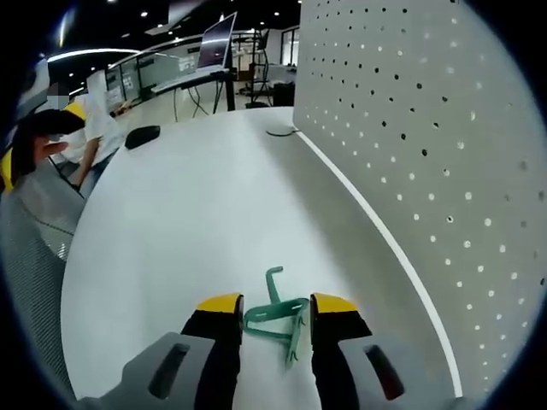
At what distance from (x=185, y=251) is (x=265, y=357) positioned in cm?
11.6

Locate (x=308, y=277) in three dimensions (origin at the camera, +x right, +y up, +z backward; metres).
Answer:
(0.027, -0.055, -0.142)

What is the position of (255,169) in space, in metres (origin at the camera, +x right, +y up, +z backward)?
(-0.028, 0.057, -0.240)

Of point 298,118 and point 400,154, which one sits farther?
point 298,118

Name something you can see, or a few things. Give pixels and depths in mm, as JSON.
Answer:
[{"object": "green hook", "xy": [275, 314], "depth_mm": 113}]

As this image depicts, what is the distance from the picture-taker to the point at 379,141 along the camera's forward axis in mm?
149

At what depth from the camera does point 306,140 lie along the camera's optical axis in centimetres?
30.8

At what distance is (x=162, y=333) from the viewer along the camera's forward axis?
0.097 metres

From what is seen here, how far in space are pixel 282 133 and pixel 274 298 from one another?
29.0 centimetres

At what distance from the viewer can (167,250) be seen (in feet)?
0.492

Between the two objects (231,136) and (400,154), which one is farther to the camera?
(231,136)

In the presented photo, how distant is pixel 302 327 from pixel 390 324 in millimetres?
78

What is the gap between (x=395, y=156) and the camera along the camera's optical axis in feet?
0.447

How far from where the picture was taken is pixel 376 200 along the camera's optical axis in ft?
0.579

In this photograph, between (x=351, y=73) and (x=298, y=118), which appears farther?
(x=298, y=118)

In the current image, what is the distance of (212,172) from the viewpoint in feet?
0.769

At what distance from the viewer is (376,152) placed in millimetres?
159

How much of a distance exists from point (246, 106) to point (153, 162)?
3.094 m
